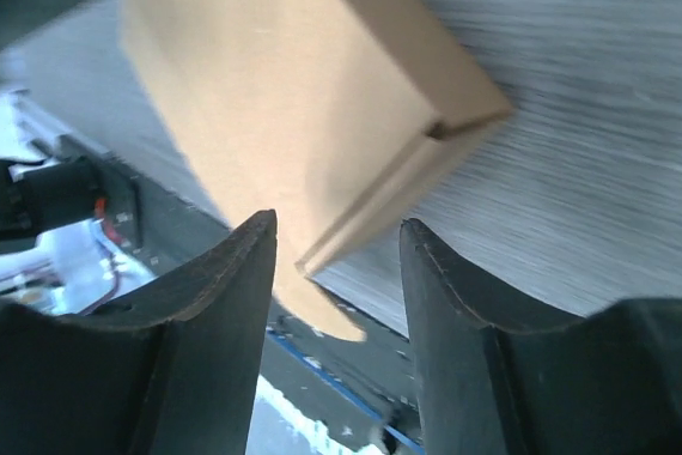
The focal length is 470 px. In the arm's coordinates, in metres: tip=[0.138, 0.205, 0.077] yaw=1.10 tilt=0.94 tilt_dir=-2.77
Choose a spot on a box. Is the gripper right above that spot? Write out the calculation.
Box: at (312, 92)
Where the gripper would land: (363, 215)
Offset right in the picture ≈ -0.020 m
Offset up in the picture ≈ 0.039 m
Picture right, in the arm's axes = (cos(yaw), sin(yaw)) = (cos(1.10), sin(1.10)) = (0.454, 0.891)
Picture up, in the arm's axes = (-sin(yaw), cos(yaw)) = (-0.891, 0.454)
Move = offset right × picture right + offset up × picture up = -0.020 × (0.454, 0.891) + 0.039 × (-0.891, 0.454) = (-0.044, 0.000) m
New position = tip + move = (0.138, 0.205) + (-0.044, 0.000) = (0.094, 0.205) m
Length of the move = √((-0.044)² + 0.000²) = 0.044 m
Lined up (within 0.02 m)? 0.044 ≥ 0.02, so no
